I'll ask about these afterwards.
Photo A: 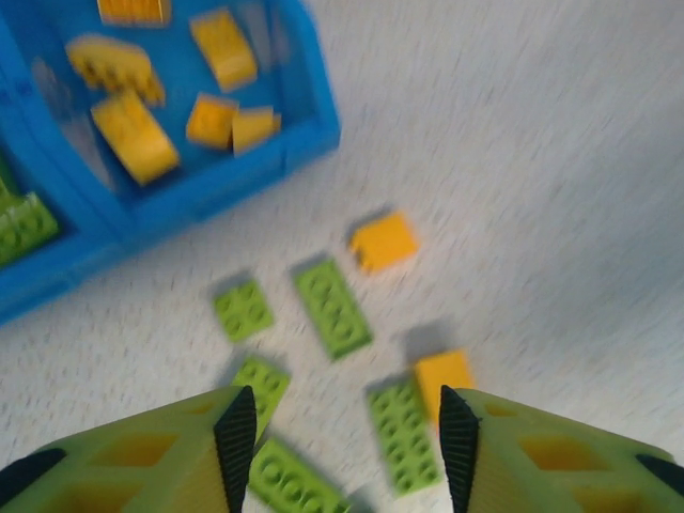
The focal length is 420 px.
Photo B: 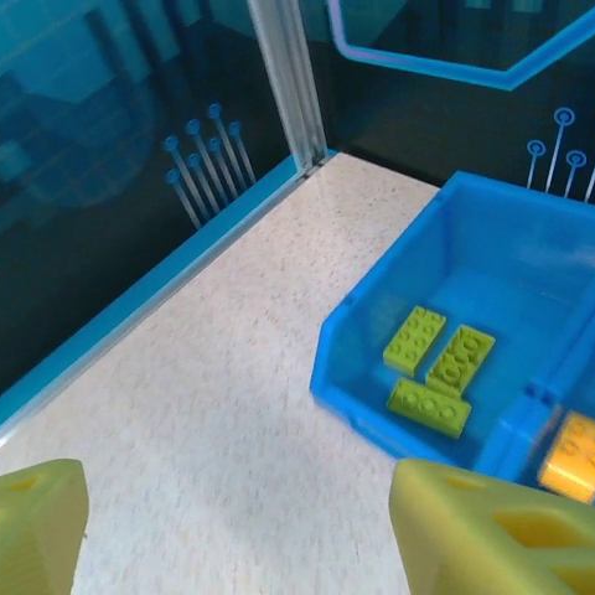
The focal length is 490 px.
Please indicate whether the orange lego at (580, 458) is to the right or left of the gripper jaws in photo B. Right.
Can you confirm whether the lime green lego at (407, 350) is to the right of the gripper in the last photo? Yes.
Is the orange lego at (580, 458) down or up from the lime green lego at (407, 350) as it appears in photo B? Down.
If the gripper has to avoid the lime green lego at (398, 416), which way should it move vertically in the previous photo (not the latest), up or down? Up.
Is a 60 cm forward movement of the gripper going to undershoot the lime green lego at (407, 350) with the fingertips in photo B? No.
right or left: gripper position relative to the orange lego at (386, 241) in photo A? Left.
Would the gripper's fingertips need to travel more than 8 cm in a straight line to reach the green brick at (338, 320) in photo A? Yes.
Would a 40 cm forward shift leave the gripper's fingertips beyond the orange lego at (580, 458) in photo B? Yes.
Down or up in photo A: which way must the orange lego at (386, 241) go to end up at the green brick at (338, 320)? Down.
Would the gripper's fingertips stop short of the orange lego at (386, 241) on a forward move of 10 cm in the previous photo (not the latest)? Yes.
